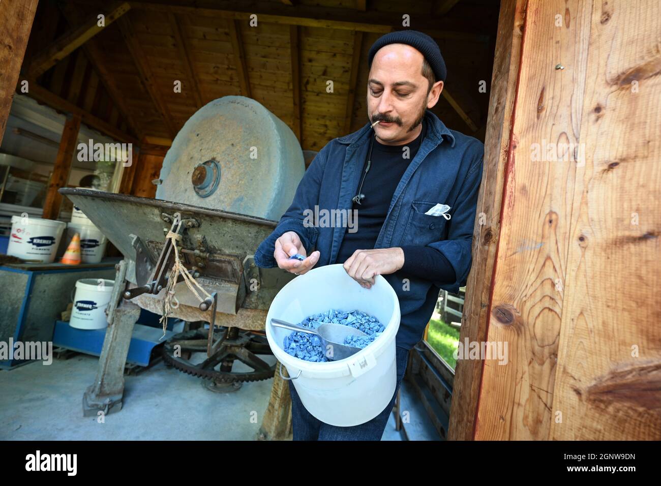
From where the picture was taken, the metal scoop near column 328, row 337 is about 94.3 cm away.
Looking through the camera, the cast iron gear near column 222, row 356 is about 234.1 cm away.
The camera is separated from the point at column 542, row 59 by 90.6 cm.
